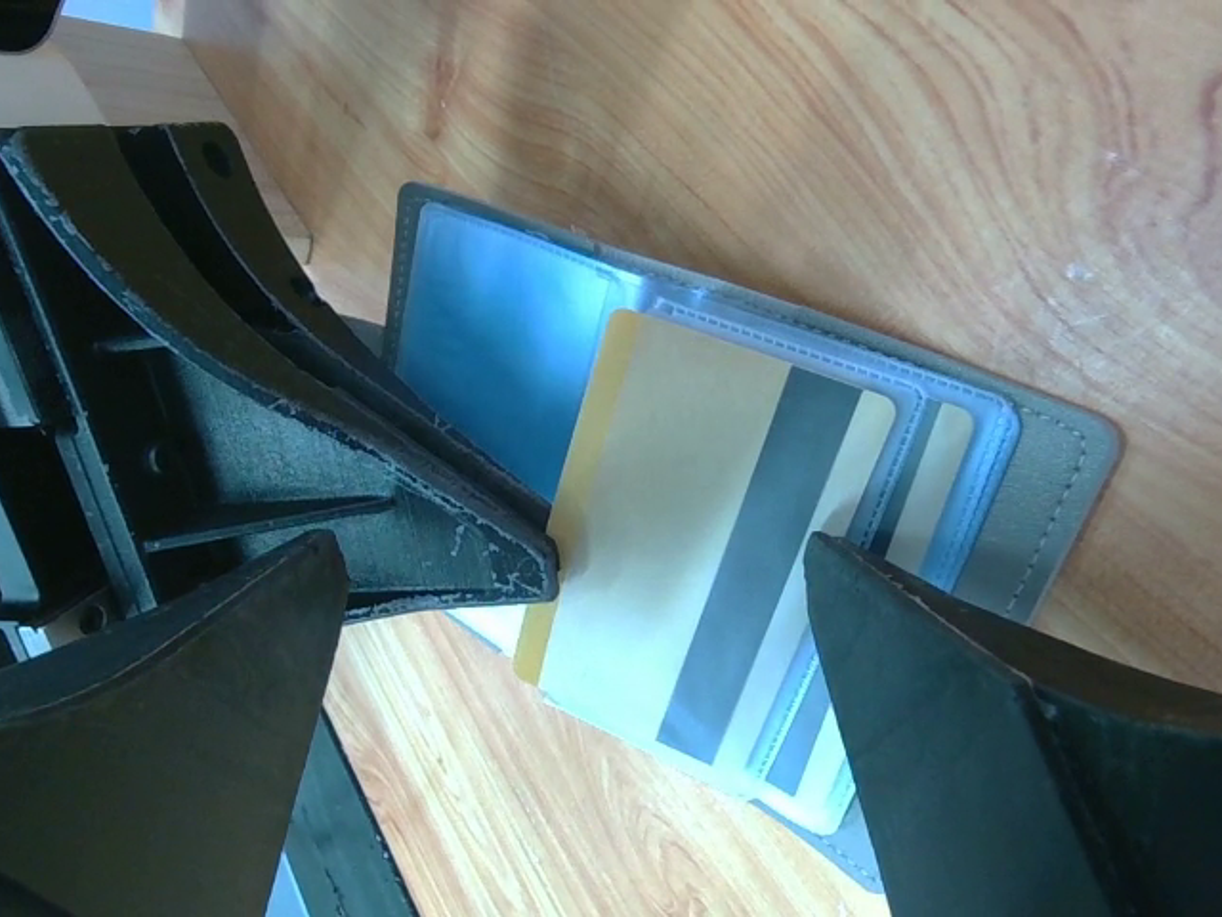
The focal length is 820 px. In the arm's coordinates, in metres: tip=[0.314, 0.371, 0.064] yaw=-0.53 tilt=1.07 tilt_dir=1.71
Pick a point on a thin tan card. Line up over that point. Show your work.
Thin tan card: pixel (682, 554)
Where the gripper would land: (635, 536)
Gap right in the image ≈ 0.008 m
Gap up in the image ≈ -0.004 m
Image right, in the arm's axes = (cos(yaw), sin(yaw)) = (cos(-0.53), sin(-0.53)) = (0.863, -0.506)
Image up, in the arm's axes = (-sin(yaw), cos(yaw)) = (0.506, 0.863)
Move = gap right × image right + gap up × image up = 0.008 × (0.863, -0.506) + (-0.004) × (0.506, 0.863) = (0.005, -0.008) m
New position = tip + move = (0.314, 0.371) + (0.005, -0.008) = (0.319, 0.363) m
Distance to move = √(0.005² + (-0.008)²) = 0.009 m
Lined up before the move (within 0.02 m)? 0.009 < 0.02, so yes
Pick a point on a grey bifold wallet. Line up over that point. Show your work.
Grey bifold wallet: pixel (1053, 469)
Where the gripper would land: (635, 536)
Gap right in the image ≈ 0.066 m
Gap up in the image ≈ 0.018 m
Image right, in the arm's axes = (cos(yaw), sin(yaw)) = (cos(-0.53), sin(-0.53)) = (0.863, -0.506)
Image up, in the arm's axes = (-sin(yaw), cos(yaw)) = (0.506, 0.863)
Move = gap right × image right + gap up × image up = 0.066 × (0.863, -0.506) + 0.018 × (0.506, 0.863) = (0.066, -0.018) m
New position = tip + move = (0.314, 0.371) + (0.066, -0.018) = (0.380, 0.353) m
Distance to move = √(0.066² + (-0.018)²) = 0.068 m
Lined up before the move (within 0.02 m)? 0.068 ≥ 0.02, so no
